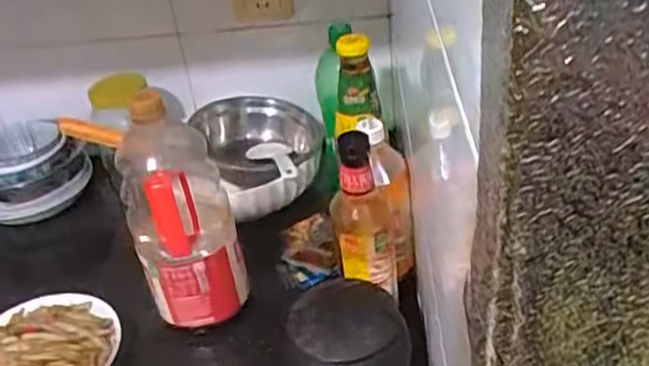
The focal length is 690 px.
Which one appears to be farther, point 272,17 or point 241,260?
point 272,17

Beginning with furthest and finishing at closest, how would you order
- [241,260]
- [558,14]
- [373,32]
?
[373,32] → [241,260] → [558,14]

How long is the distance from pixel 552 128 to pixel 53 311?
75.7 centimetres

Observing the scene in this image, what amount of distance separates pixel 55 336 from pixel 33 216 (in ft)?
1.05

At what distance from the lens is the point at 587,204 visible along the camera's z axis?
0.708 feet

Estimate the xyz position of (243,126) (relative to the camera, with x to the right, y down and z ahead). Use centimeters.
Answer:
(-11.9, -8.2, 101.2)

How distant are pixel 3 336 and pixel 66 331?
0.235ft

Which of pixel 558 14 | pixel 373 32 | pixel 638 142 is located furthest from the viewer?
pixel 373 32

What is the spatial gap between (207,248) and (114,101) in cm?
36.7

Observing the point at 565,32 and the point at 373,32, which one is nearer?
the point at 565,32

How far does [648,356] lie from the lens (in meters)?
0.26

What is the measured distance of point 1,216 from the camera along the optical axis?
1.07 metres

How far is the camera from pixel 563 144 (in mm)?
203

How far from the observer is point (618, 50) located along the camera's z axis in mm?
186

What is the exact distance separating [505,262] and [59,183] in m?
0.95

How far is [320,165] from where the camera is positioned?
92.5cm

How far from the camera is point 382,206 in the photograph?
2.234 ft

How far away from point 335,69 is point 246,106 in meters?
0.27

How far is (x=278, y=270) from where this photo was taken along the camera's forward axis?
0.89 m

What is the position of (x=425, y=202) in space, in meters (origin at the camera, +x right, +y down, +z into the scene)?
(0.111, 0.022, 0.764)

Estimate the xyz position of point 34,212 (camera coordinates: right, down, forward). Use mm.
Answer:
(-436, 44, 1036)

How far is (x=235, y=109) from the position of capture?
0.99 meters
